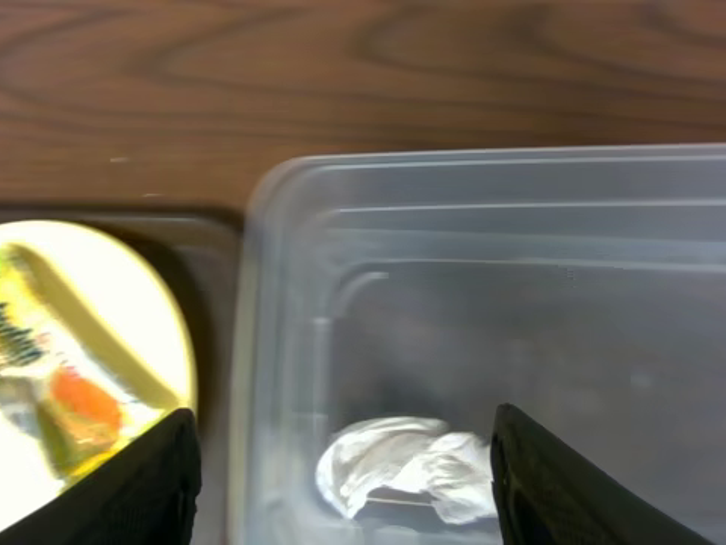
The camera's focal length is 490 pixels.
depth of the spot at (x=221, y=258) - 25 centimetres
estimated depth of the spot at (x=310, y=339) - 24 centimetres
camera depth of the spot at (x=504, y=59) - 28 centimetres
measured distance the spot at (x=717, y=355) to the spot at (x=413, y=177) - 16 centimetres
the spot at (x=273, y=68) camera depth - 29 centimetres
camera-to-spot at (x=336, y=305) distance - 24 centimetres
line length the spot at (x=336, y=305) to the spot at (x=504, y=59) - 17 centimetres
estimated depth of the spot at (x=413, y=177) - 26 centimetres
